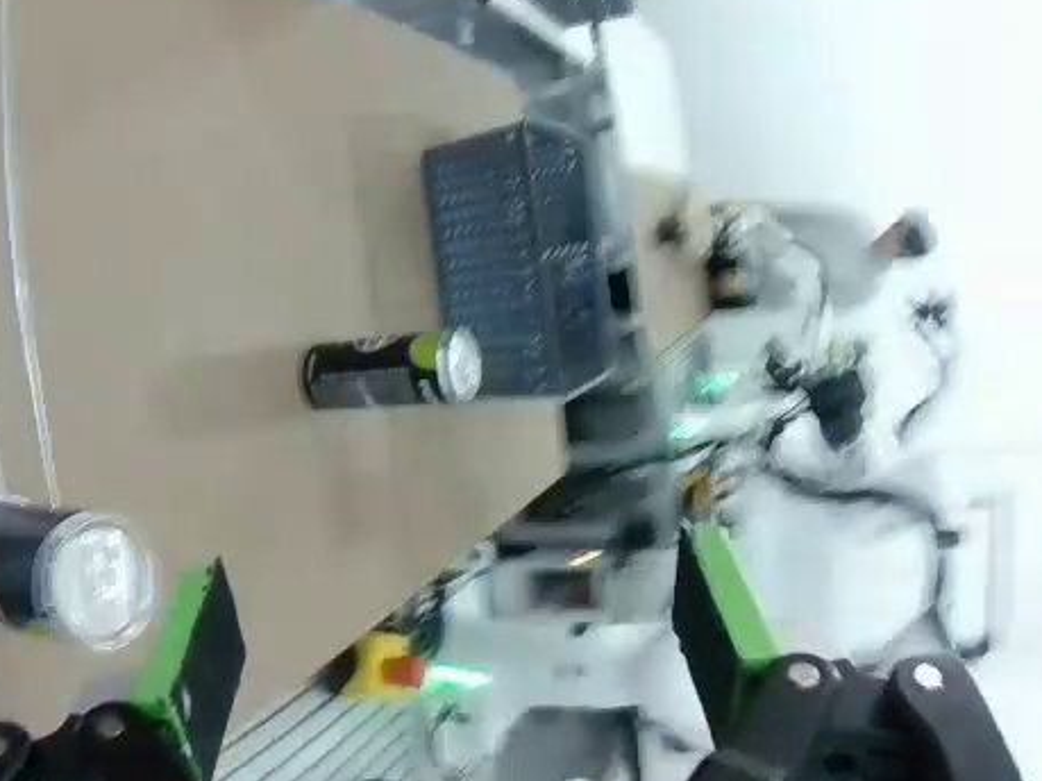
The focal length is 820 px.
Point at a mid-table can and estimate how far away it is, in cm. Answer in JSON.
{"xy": [391, 371], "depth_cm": 62.8}
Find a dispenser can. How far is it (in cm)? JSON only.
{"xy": [30, 570], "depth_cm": 27.8}
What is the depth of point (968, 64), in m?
3.257
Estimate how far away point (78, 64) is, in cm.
48.0
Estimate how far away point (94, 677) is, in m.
0.437
